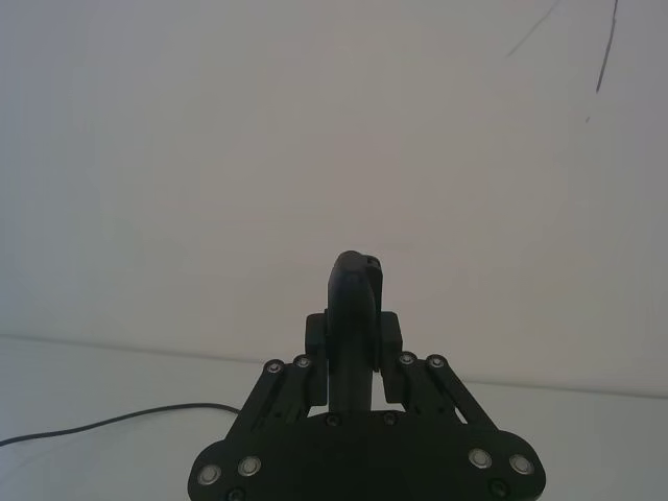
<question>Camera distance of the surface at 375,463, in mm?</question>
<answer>97</answer>
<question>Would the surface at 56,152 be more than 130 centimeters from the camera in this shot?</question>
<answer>no</answer>
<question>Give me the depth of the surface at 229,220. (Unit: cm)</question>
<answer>48.3</answer>
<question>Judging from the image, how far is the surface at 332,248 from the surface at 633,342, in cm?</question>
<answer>31.3</answer>
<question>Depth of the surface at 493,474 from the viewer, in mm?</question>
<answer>94</answer>
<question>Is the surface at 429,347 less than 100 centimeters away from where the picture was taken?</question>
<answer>yes</answer>
